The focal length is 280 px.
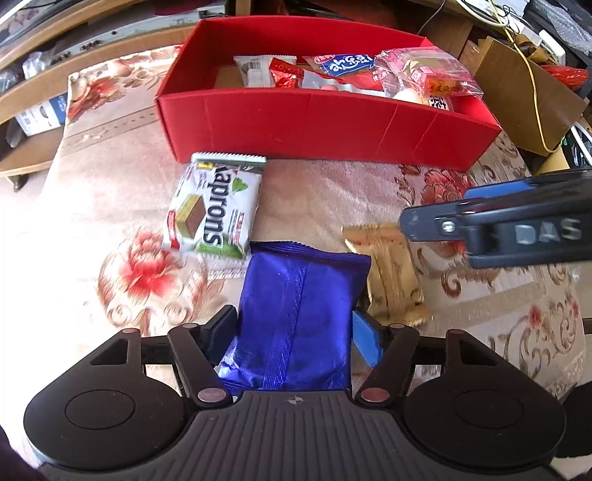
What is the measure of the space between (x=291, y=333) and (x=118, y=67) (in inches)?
15.97

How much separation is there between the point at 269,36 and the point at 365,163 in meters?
0.199

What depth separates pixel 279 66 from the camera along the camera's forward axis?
0.720 ft

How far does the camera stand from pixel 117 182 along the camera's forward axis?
0.195 metres

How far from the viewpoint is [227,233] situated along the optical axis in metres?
0.169

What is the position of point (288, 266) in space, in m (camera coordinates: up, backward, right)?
(-0.009, -0.153, -0.004)

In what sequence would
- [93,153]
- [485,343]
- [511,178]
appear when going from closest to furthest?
[485,343] < [93,153] < [511,178]

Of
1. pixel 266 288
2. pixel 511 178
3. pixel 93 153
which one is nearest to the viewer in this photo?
pixel 266 288

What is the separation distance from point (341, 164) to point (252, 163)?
0.076m

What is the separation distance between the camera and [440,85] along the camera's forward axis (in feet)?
0.607

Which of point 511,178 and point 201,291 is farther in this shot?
point 511,178

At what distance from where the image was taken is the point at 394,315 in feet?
0.552

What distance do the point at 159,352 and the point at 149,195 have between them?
0.148m

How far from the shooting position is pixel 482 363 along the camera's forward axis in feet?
0.230

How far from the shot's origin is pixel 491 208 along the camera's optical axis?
7.1 centimetres

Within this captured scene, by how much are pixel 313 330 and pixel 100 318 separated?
142 mm

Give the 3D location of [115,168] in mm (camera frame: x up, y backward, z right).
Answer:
(72, -201, -160)

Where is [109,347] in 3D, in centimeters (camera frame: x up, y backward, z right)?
(-3.3, -7.5, -6.4)

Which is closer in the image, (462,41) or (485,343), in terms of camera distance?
(485,343)

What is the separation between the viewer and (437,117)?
17.4cm

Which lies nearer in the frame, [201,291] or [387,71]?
[201,291]

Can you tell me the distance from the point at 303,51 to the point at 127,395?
14.13 inches

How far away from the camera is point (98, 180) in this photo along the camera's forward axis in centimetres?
19.5
